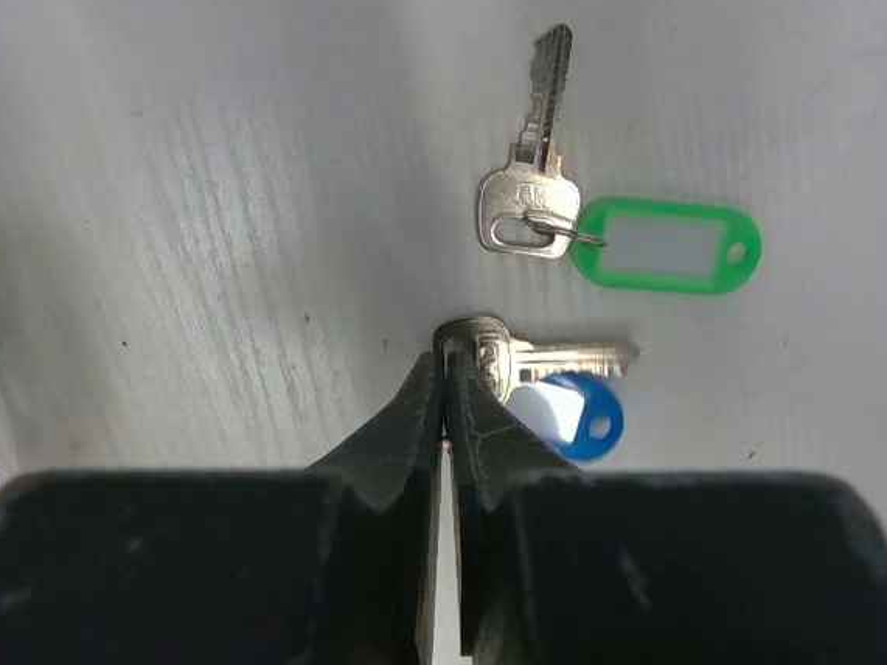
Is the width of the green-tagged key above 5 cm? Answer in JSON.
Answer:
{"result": false}
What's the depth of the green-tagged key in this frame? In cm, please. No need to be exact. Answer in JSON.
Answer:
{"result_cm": 15}
